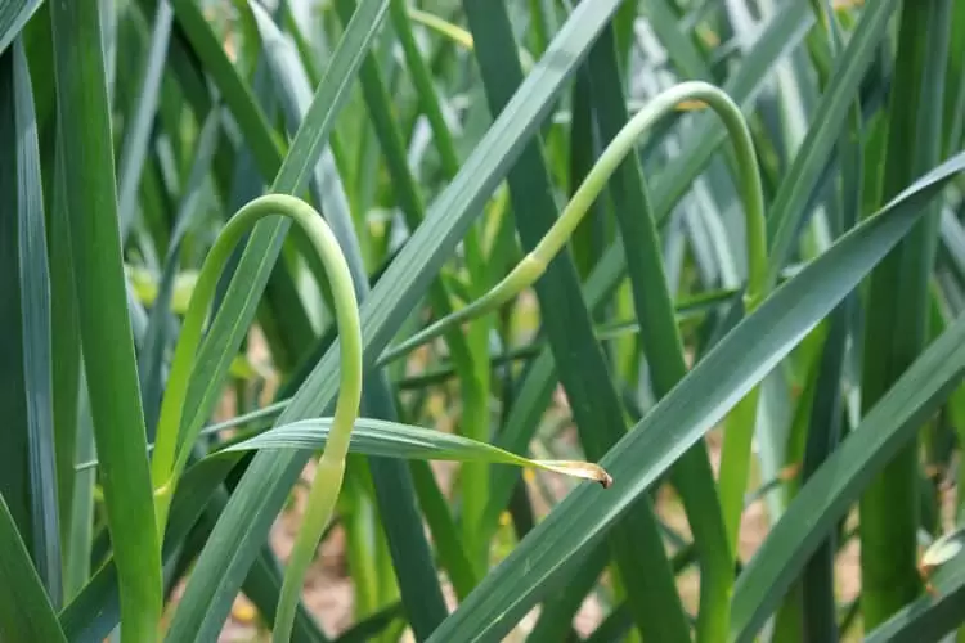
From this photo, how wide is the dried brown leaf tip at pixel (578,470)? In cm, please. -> My estimate is 0.5 cm.
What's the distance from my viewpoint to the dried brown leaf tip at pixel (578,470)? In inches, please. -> Estimated at 16.1 in.
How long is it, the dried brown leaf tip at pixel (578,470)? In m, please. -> It comes to about 0.023 m.
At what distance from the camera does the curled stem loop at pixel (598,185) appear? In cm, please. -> Roughly 41.1 cm from the viewpoint.
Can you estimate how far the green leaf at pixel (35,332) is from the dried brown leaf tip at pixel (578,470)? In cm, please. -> Estimated: 20.1 cm.
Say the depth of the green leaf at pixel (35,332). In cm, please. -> That's 48.1 cm.
